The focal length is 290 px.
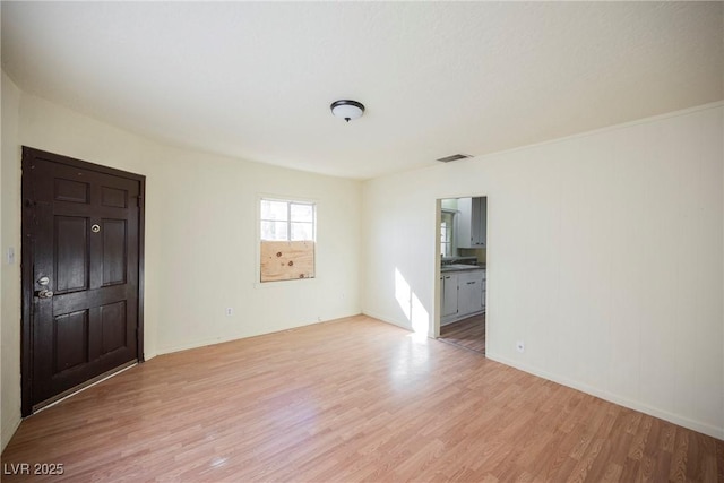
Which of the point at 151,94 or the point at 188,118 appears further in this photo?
the point at 188,118

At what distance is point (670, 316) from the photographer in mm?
2410

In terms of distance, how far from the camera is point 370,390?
2.82 meters

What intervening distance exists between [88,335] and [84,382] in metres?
0.44

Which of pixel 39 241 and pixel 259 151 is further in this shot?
pixel 259 151

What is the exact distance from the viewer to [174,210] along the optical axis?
12.0 feet

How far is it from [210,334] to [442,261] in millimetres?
4195

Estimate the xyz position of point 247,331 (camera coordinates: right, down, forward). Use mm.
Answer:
(-1672, 1318, 4281)

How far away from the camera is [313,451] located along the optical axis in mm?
2012

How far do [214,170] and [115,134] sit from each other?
1.11m

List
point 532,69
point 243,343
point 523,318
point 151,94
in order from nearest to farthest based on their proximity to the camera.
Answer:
1. point 532,69
2. point 151,94
3. point 523,318
4. point 243,343

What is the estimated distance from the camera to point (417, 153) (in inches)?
145

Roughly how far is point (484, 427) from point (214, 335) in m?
3.42

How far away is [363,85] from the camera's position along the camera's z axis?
204 cm

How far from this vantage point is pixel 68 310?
2.61 meters

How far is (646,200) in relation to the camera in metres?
2.52

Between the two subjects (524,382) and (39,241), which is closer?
(39,241)

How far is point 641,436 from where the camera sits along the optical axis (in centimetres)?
222

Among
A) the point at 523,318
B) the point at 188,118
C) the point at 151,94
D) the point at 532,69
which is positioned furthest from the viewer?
the point at 523,318

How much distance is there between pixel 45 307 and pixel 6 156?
1198 mm

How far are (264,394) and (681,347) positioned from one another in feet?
11.6

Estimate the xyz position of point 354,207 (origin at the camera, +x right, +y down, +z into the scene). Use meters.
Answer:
(-0.14, -0.64, 5.56)

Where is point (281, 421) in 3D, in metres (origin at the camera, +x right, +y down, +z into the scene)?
(-0.64, 1.43, 2.34)
